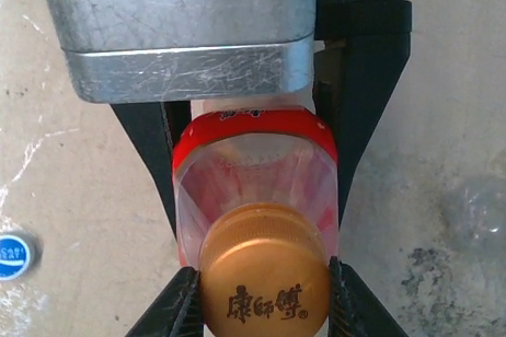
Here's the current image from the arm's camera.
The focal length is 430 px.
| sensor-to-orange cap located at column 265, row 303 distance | 0.09 metres |
